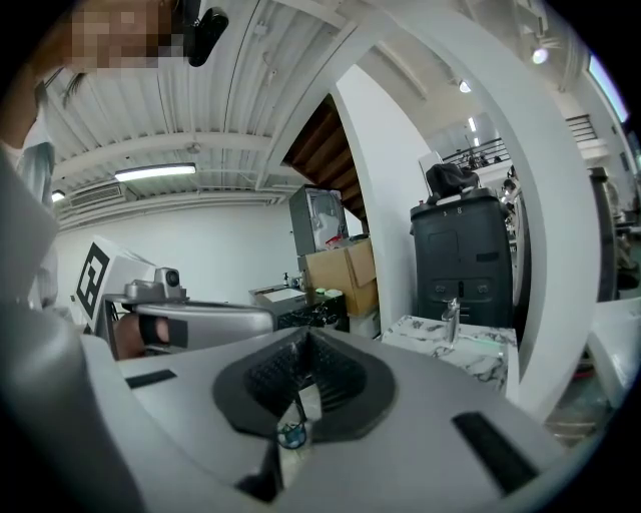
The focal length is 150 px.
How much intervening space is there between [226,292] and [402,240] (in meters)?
3.084

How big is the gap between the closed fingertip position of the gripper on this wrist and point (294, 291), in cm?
127.0

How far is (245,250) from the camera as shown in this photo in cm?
303.9

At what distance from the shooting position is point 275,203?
3502 mm

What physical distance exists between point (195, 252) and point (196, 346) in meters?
3.280

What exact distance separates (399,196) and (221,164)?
2636 millimetres

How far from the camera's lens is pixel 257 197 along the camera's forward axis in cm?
296.5

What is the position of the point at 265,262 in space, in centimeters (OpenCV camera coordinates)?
(-104.9, 15.1, 323.4)

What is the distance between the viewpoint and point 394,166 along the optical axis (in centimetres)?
114.2

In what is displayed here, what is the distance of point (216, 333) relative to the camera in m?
0.085

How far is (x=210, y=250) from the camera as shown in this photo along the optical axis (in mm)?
2659

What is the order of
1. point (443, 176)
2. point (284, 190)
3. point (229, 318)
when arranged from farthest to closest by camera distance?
point (284, 190) → point (443, 176) → point (229, 318)

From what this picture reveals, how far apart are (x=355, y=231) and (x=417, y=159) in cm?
168.7

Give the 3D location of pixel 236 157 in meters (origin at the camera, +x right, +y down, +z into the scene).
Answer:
(-1.225, -1.561, 2.014)

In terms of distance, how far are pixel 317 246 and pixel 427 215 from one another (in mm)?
1165

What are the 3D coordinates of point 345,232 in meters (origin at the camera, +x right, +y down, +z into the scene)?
(0.411, -0.291, 1.926)

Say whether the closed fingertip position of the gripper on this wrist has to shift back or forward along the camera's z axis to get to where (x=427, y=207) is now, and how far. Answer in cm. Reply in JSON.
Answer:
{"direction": "forward", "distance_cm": 56.4}

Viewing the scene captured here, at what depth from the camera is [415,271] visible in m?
1.115

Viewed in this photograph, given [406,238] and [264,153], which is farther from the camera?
[264,153]

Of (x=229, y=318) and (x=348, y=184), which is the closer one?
(x=229, y=318)

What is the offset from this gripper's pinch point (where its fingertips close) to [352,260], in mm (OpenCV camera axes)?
(242, -24, 793)

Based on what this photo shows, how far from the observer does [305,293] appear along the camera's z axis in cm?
118.2

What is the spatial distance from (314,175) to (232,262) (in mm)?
2318

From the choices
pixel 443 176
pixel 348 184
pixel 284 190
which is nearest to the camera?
pixel 443 176

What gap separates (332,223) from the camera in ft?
6.041

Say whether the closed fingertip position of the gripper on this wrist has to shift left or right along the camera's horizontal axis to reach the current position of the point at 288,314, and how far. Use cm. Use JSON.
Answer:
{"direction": "left", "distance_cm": 12.4}

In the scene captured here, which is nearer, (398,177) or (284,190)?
(398,177)
